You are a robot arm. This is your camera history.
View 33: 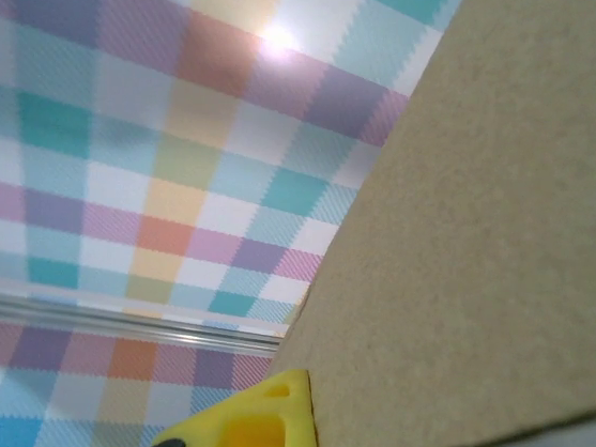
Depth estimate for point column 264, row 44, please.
roughly 50.5 centimetres
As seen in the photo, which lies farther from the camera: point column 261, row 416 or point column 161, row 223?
point column 161, row 223
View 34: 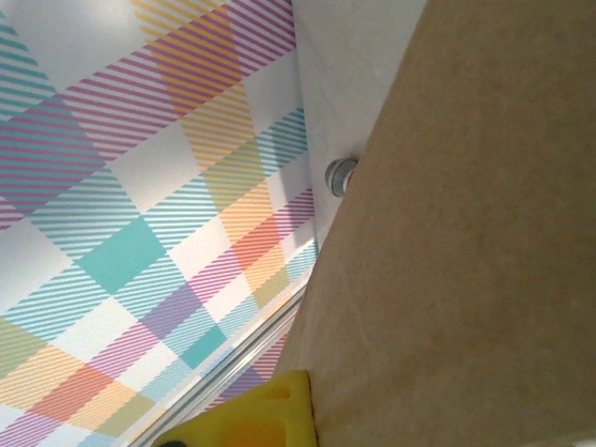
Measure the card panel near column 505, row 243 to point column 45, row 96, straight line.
roughly 38.8 centimetres
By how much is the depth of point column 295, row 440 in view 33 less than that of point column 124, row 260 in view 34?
45.6 centimetres
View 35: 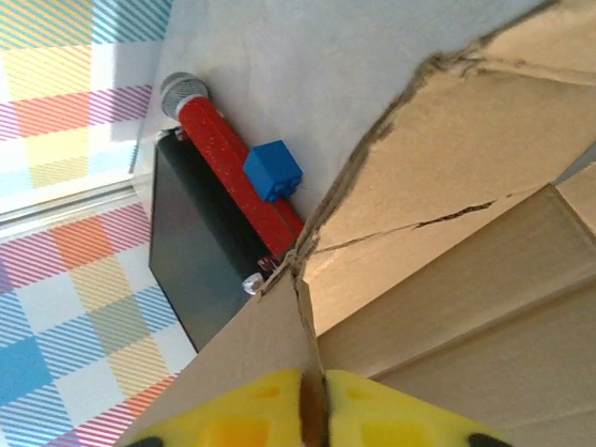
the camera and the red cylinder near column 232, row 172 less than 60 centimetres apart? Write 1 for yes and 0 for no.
1
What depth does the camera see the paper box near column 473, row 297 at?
roughly 24.2 centimetres
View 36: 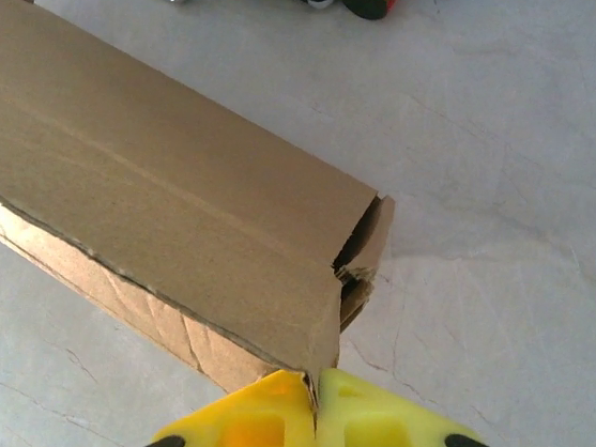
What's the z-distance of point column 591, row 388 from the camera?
roughly 23.6 centimetres
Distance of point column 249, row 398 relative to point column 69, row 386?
roughly 26.9 centimetres
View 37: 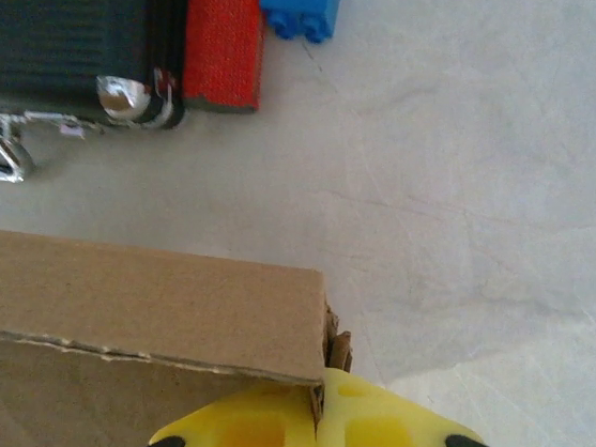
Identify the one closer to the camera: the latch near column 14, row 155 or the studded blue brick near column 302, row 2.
the studded blue brick
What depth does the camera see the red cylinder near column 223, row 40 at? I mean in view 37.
roughly 19.6 centimetres
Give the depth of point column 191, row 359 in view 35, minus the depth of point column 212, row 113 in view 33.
25.8 centimetres
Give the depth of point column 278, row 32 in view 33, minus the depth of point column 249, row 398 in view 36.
42.0 centimetres
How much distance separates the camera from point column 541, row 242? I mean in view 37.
roughly 20.8 centimetres
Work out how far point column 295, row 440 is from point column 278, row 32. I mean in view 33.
roughly 50.3 centimetres
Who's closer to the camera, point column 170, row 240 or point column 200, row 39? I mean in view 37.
point column 200, row 39
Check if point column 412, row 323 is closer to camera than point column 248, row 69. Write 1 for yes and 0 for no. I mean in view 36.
1
